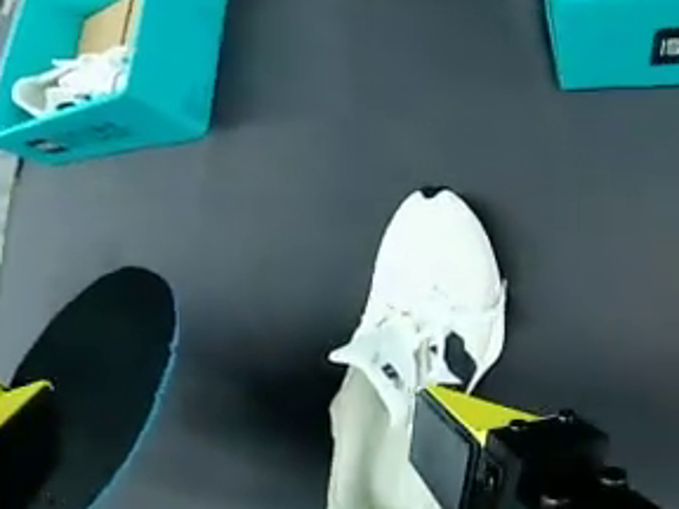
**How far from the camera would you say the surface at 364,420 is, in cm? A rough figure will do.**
34 cm

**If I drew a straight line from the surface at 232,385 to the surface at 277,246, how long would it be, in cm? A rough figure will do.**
15 cm

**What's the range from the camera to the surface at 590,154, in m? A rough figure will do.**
0.38 m

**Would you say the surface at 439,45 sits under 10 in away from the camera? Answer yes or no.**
No

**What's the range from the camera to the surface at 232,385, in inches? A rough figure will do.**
20 in

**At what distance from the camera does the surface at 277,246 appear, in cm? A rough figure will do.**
50 cm

